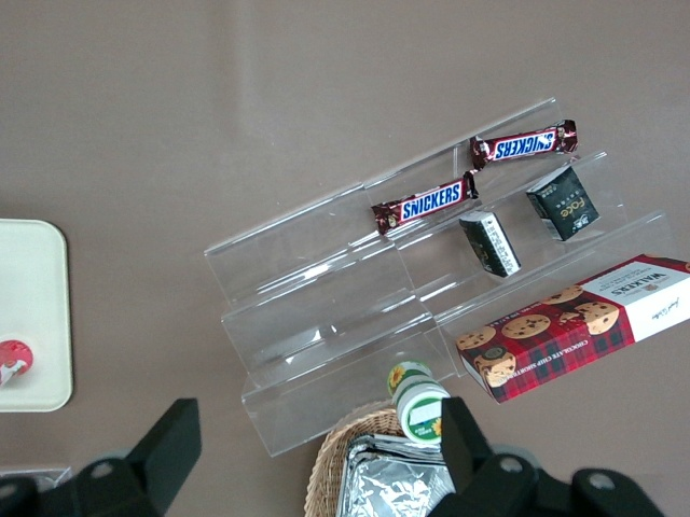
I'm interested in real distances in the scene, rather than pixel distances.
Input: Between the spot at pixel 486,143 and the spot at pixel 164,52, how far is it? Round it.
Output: approximately 42 cm
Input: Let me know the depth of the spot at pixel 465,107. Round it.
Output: approximately 57 cm
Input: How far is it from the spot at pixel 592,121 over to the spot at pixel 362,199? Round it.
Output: approximately 33 cm
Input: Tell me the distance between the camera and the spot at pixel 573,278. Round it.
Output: approximately 58 cm
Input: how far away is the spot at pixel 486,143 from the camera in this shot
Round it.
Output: approximately 54 cm
